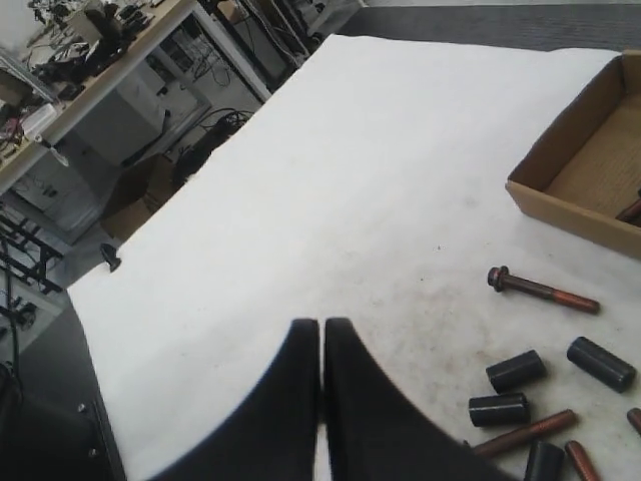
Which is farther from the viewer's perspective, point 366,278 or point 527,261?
point 366,278

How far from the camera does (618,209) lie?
361 millimetres

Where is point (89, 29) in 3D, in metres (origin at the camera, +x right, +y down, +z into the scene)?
(-0.842, -0.683, 1.800)

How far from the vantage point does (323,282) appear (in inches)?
19.00

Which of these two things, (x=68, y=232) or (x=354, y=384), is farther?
(x=68, y=232)

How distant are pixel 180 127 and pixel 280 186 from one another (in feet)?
8.34

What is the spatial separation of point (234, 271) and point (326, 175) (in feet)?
0.51

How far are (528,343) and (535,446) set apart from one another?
7.2 cm

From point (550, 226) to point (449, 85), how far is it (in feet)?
0.81

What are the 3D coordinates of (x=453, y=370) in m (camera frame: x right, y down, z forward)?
(0.095, 0.110, 0.356)

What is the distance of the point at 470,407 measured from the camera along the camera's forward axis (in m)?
0.32

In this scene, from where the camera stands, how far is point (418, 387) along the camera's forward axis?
36.2 centimetres

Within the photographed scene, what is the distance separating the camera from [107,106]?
9.504ft

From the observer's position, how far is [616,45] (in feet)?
1.52

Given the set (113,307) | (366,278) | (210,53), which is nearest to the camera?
(366,278)

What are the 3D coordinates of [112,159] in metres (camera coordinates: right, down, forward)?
(-1.301, -0.360, 3.080)

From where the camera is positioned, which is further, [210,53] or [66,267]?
[210,53]

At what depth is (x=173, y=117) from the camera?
3.17 meters

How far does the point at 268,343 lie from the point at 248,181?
277mm

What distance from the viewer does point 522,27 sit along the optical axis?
560 mm

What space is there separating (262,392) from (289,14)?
2.44m

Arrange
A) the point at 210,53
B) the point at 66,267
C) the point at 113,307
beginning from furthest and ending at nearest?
the point at 210,53
the point at 66,267
the point at 113,307

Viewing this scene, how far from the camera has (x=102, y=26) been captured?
1.77 m
